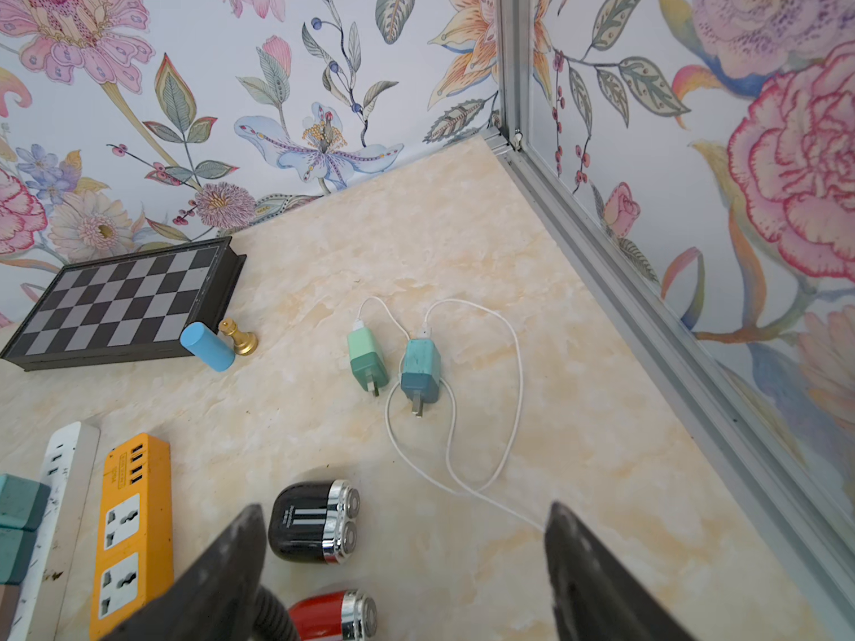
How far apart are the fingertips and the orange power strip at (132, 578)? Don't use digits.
thirty-five centimetres

